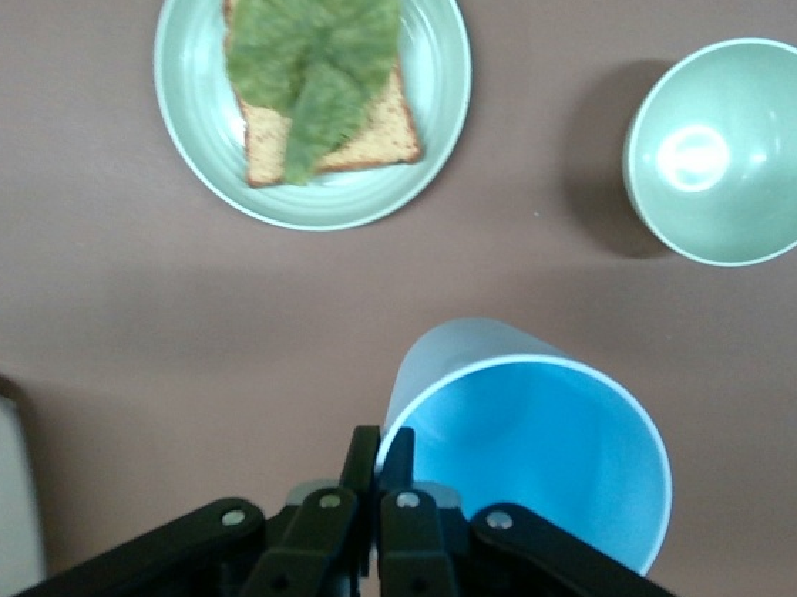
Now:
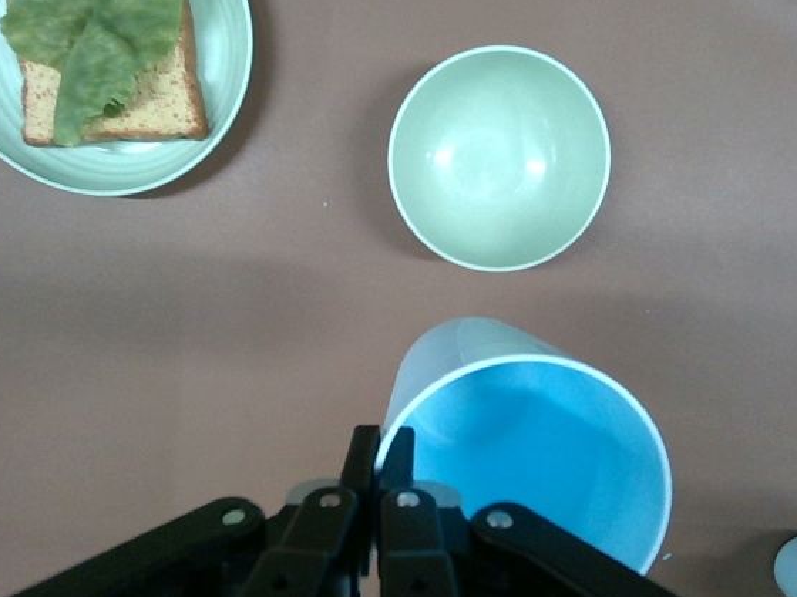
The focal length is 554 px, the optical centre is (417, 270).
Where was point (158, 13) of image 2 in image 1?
[377, 43]
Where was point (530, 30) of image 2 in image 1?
[733, 16]
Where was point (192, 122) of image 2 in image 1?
[413, 148]
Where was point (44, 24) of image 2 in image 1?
[267, 68]
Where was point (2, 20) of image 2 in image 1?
[226, 69]
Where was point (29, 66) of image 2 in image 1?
[248, 110]
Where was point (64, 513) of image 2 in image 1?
hidden
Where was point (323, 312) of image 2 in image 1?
[539, 320]
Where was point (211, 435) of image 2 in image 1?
hidden
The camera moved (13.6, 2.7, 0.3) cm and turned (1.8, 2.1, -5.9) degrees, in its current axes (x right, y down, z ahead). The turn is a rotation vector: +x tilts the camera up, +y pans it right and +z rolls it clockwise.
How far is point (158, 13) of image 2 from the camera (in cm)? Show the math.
Same point in image 1: (377, 43)
Lens distortion: small
With the camera's turn undone = (377, 43) rotated by (-1.8, -2.1, 5.9) degrees = (380, 59)
Disparity in x = 380 − 158 = 222 px
Pixels from centre = 380 − 417 = -37 px
Depth = (focal length × move right − pixels from centre × move ahead) / disparity = (554 × 13.6 − (-37) × 0.3) / 222 = (7534.4 − (-11.1)) / 222 = 7545.5 / 222 = 34.0 cm
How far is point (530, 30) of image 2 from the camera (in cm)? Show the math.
Same point in image 1: (733, 16)
Lens distortion: small
With the camera's turn undone = (733, 16) rotated by (-1.8, -2.1, 5.9) degrees = (725, 73)
Disparity in x = 725 − 530 = 195 px
Pixels from centre = 725 − 417 = 308 px
Depth = (focal length × move right − pixels from centre × move ahead) / disparity = (554 × 13.6 − 308 × 0.3) / 195 = (7534.4 − 92.4) / 195 = 7442 / 195 = 38.2 cm
